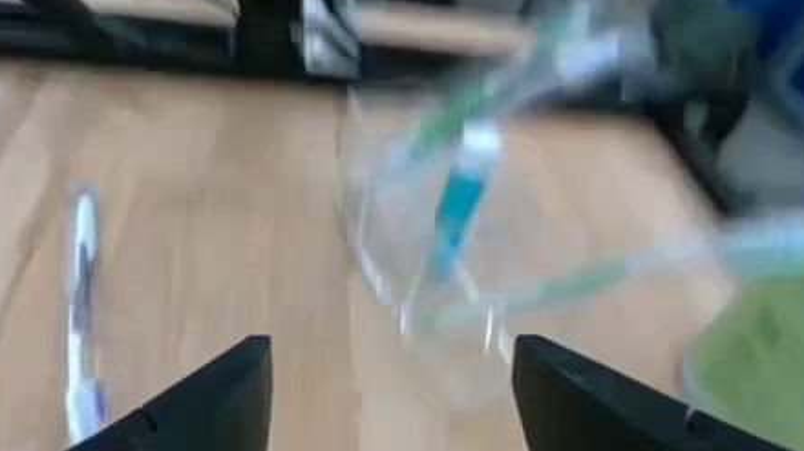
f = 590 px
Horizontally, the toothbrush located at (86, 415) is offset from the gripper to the left.
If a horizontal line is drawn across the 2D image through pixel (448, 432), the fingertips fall above it.
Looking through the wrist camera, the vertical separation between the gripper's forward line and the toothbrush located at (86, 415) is 11.4 cm down.
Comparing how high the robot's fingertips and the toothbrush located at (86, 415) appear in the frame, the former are higher.
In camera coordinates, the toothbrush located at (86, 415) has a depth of 28.1 cm.
